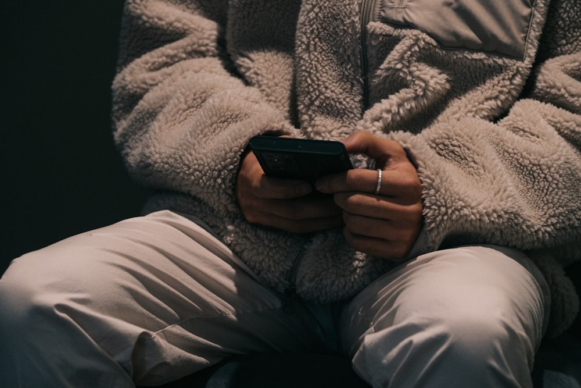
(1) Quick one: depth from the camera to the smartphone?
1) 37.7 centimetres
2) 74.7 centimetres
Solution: 2
